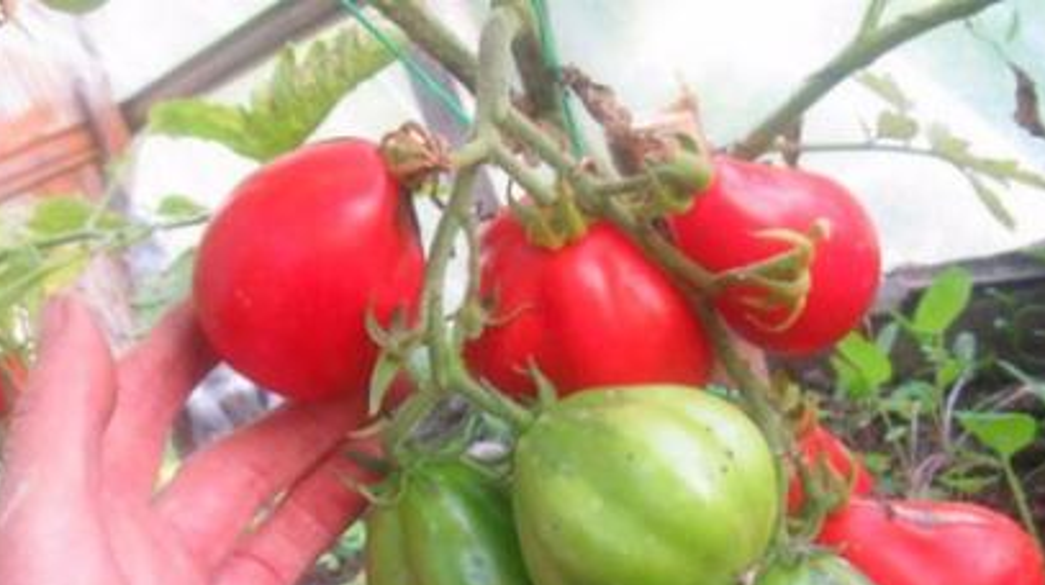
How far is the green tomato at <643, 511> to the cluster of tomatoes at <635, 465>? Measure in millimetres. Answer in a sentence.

The direct distance between the green tomato at <643, 511> and the cluster of tomatoes at <635, 465> works out to 11 mm.

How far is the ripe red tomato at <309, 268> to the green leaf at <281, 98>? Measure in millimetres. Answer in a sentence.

The direct distance between the ripe red tomato at <309, 268> and the green leaf at <281, 98> works out to 108 mm.

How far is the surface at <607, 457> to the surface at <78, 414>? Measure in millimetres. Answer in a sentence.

The direct distance between the surface at <607, 457> and the surface at <78, 414> works out to 151 mm.

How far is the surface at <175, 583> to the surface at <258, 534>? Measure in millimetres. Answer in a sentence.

The direct distance between the surface at <175, 583> and the surface at <258, 534> works out to 42 mm.

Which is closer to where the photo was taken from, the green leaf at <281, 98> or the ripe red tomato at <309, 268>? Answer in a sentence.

Comparing the green leaf at <281, 98> and the ripe red tomato at <309, 268>, the smaller distance from the camera belongs to the ripe red tomato.

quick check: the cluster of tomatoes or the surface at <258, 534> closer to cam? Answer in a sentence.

Comparing the cluster of tomatoes with the surface at <258, 534>, the nearer to the camera is the cluster of tomatoes.

